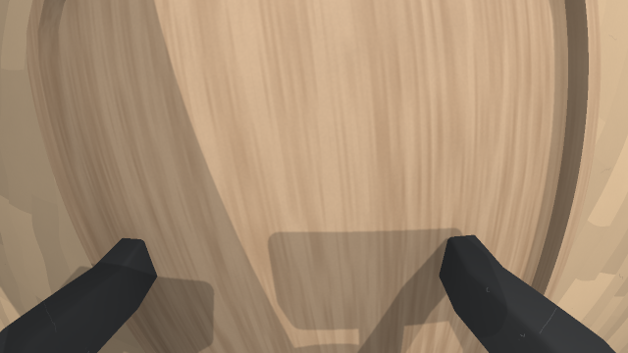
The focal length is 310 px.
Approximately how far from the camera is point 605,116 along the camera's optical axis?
2.82 inches

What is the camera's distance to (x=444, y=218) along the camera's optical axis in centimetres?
8.3

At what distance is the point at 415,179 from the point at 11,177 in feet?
0.503

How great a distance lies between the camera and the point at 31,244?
0.318 feet

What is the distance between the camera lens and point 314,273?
0.297ft

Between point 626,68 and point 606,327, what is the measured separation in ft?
0.539

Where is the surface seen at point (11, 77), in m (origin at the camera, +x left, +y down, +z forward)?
(0.111, -0.036, 0.070)

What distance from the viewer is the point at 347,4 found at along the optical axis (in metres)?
0.063

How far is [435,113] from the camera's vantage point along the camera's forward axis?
0.072 m

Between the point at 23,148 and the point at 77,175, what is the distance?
0.129 ft

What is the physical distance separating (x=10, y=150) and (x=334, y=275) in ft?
0.439

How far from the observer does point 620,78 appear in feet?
0.217

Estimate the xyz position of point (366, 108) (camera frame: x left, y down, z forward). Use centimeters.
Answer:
(-1.3, -1.6, 7.2)

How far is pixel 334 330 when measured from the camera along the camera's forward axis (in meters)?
0.101

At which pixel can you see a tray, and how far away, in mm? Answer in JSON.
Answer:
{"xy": [317, 157], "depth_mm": 77}
